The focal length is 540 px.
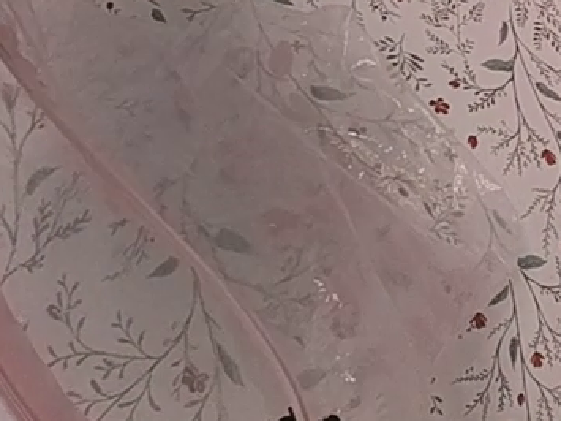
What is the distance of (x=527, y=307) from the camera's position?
1.144 feet

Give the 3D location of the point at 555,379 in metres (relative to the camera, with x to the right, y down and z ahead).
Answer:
(0.188, 0.120, 0.328)

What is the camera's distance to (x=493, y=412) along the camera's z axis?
1.029 ft

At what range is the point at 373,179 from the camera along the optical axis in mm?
377

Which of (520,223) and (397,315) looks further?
(520,223)

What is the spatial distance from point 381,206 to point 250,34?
0.566 feet

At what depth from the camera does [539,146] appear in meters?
0.415

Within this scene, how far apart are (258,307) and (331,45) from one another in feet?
0.730

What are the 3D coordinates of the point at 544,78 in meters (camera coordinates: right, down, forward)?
(0.248, -0.121, 0.453)

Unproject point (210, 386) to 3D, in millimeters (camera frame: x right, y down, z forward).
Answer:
(-40, 101, 296)

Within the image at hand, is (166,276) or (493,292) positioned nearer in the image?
(166,276)

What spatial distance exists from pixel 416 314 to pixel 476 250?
0.067 metres

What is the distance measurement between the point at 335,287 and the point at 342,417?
0.083 m

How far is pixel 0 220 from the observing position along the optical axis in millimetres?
313

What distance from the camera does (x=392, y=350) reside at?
1.074 ft

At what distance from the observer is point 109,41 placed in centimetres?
38.4

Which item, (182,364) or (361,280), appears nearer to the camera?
(182,364)

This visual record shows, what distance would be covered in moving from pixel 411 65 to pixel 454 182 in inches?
4.35

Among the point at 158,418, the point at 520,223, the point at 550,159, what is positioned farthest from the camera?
the point at 550,159

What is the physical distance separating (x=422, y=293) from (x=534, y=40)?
0.303 m

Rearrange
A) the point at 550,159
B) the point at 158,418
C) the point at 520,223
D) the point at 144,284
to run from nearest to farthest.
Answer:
the point at 158,418 < the point at 144,284 < the point at 520,223 < the point at 550,159

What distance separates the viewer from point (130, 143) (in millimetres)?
354

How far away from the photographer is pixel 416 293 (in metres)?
0.344
